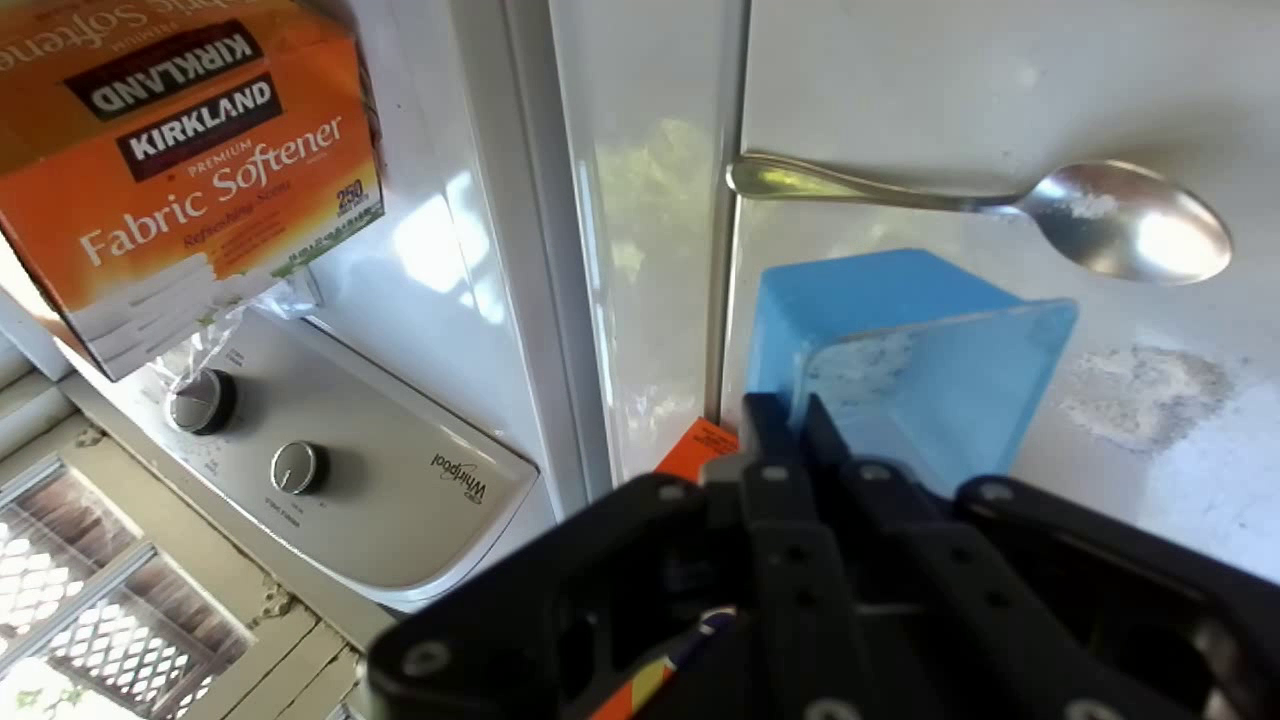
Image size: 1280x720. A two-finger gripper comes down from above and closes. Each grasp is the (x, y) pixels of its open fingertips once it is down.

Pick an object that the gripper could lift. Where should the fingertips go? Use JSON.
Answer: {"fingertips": [[1094, 286], [1139, 112]]}

